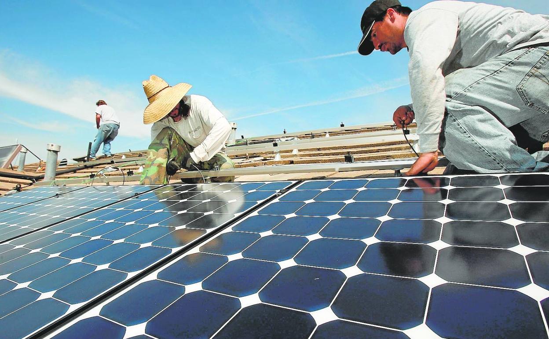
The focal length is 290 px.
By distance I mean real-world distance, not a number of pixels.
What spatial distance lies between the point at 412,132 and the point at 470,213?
4149 millimetres

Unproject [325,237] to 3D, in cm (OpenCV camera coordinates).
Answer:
(20, 27, 112)

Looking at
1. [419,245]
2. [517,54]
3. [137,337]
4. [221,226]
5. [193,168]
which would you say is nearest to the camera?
[137,337]

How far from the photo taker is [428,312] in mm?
652

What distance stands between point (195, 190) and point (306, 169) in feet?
5.06

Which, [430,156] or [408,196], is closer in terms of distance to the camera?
[408,196]

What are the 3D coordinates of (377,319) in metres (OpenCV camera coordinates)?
(0.23, 0.34, 0.65)

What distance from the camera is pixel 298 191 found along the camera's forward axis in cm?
188

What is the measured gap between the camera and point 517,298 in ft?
2.14

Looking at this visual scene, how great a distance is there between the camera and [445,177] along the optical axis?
164 cm

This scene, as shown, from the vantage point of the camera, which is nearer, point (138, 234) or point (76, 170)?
point (138, 234)

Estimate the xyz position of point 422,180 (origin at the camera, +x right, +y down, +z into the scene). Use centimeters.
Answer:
(85, 6, 165)

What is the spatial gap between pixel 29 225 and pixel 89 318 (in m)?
1.93

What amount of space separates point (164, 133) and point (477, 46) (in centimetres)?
408

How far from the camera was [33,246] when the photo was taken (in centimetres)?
163

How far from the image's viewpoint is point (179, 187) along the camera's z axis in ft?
8.82

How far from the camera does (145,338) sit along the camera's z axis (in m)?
0.73

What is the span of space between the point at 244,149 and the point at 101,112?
224 inches

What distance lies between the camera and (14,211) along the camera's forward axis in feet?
10.0

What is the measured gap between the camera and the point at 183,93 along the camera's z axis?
3945 mm

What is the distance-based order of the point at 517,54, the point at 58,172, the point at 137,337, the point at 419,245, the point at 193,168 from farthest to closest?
the point at 58,172 > the point at 193,168 > the point at 517,54 > the point at 419,245 > the point at 137,337

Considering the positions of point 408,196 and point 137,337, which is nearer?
point 137,337

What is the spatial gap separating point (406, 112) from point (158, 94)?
128 inches
